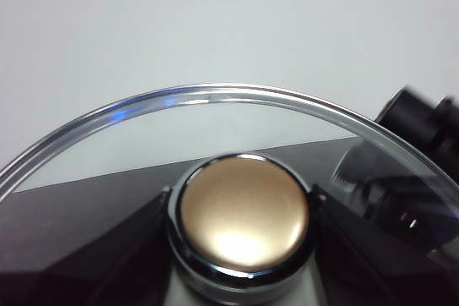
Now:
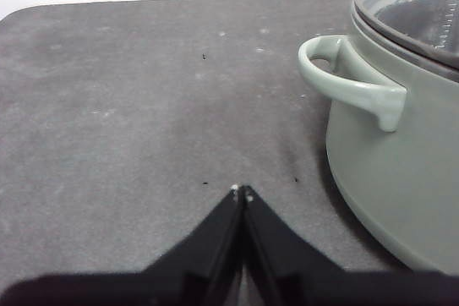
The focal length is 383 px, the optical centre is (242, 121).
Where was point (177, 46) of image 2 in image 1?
hidden
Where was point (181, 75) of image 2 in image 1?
hidden
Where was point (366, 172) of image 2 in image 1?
out of view
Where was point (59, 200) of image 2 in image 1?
out of view
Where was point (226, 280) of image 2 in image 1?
on the gripper
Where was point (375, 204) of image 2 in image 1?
out of view
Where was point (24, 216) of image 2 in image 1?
out of view
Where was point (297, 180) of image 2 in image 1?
out of view
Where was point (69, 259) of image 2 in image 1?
out of view
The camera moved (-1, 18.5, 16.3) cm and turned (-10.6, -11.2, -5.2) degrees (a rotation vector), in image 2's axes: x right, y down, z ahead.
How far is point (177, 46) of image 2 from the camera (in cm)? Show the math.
Same point in image 1: hidden, so can't triangulate
Estimated depth ≈ 53.9 cm
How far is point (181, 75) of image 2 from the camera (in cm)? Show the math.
Same point in image 1: hidden, so can't triangulate
Estimated depth ≈ 46.6 cm
